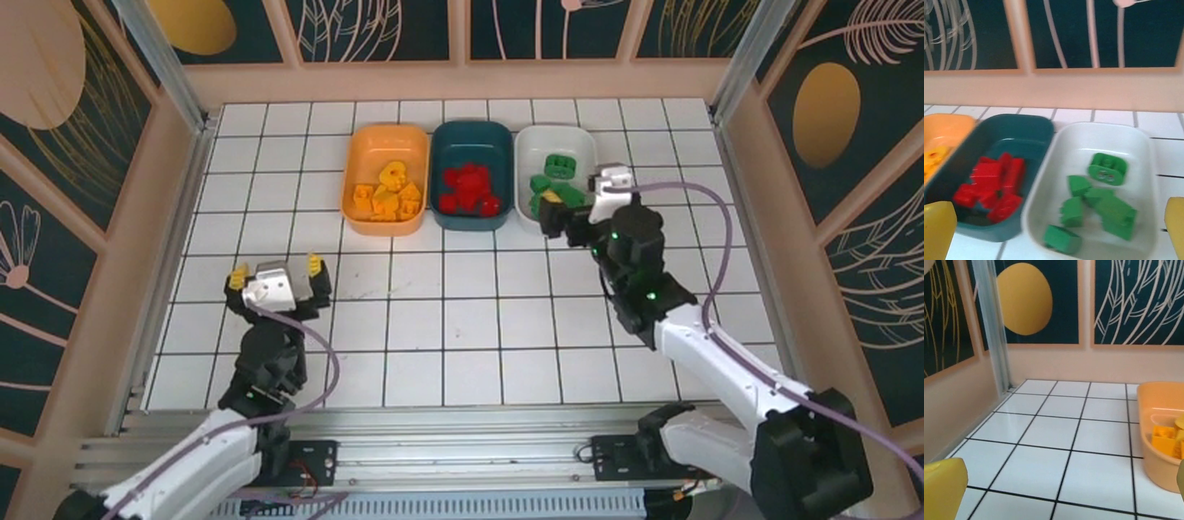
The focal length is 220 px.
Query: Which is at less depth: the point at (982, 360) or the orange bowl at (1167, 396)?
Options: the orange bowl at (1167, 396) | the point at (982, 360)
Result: the orange bowl at (1167, 396)
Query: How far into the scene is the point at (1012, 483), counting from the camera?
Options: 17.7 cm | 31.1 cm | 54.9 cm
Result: 31.1 cm
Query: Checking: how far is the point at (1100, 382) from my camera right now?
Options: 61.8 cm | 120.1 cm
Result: 61.8 cm
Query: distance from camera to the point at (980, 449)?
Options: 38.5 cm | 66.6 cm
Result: 38.5 cm
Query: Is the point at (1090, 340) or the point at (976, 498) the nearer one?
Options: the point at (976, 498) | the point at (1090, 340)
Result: the point at (976, 498)
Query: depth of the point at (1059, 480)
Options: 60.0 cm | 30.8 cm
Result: 30.8 cm
